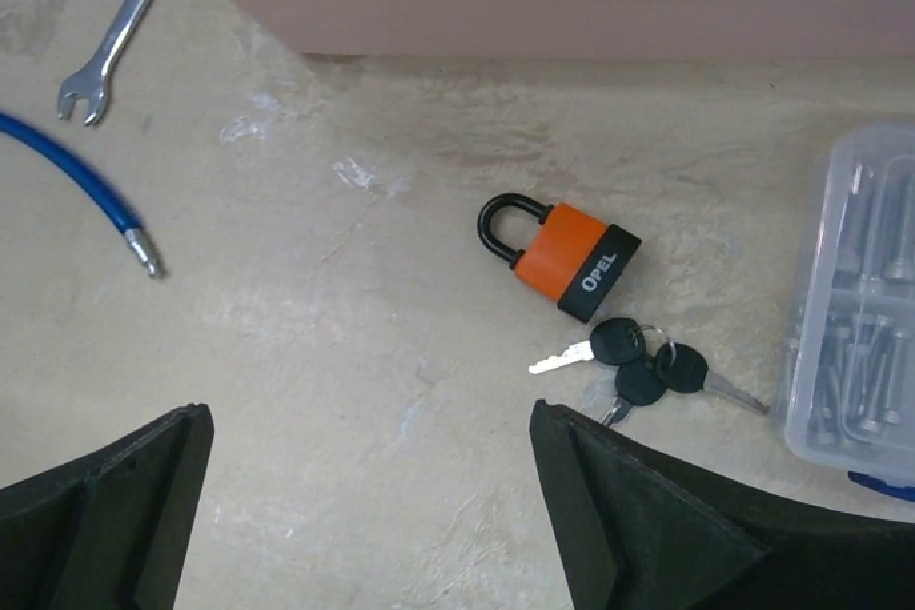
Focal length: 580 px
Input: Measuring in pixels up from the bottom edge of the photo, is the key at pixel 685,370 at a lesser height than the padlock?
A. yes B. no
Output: A.
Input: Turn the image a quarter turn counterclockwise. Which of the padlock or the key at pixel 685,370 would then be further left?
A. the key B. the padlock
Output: B.
